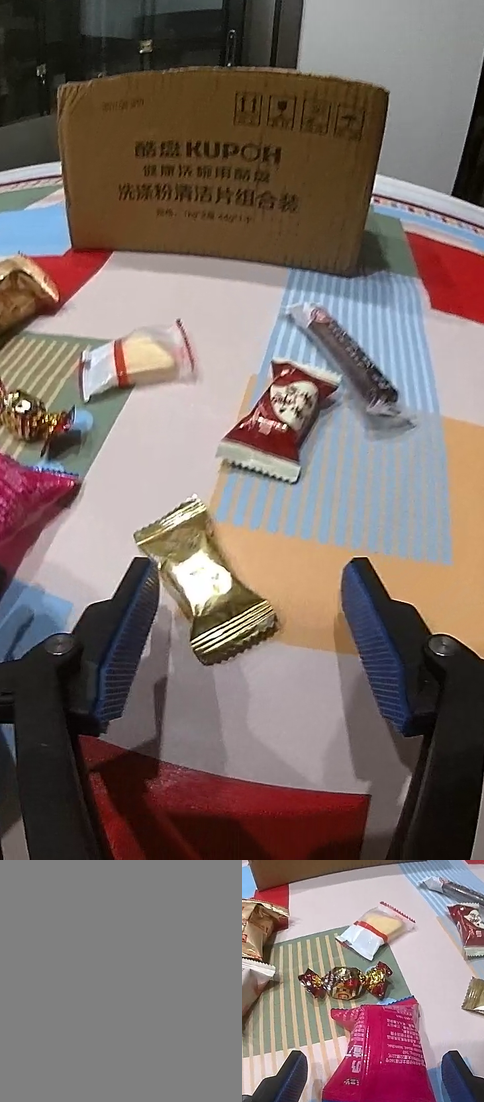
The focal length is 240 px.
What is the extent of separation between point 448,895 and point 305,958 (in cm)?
16.5

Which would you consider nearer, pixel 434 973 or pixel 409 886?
pixel 434 973

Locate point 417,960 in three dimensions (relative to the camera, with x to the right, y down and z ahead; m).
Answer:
(0.043, -0.016, 0.187)

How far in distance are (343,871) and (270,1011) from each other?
0.682ft

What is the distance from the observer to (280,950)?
0.206 m

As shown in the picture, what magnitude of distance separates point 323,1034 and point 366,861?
23.1 centimetres

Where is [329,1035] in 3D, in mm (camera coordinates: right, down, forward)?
(-22, 35, 151)

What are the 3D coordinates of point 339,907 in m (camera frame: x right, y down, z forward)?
(-0.025, -0.076, 0.241)

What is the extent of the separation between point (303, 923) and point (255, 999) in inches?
3.65

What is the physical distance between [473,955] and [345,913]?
0.127m

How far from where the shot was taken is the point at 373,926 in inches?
7.83

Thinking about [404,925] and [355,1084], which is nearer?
[355,1084]

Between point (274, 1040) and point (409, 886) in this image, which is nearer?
point (274, 1040)

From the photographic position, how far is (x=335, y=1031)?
0.153 metres

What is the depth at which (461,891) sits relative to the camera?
22.5cm

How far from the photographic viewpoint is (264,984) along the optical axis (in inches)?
6.81

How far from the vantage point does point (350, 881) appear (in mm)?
274

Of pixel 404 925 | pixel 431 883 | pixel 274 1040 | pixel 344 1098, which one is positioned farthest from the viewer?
pixel 431 883

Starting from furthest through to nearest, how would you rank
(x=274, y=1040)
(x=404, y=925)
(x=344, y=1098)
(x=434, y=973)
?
(x=404, y=925) > (x=434, y=973) > (x=274, y=1040) > (x=344, y=1098)

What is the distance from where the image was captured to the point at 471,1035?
0.143 meters

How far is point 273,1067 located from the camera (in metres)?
0.139

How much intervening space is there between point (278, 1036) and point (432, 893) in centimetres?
21.4

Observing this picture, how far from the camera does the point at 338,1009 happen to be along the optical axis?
146 millimetres
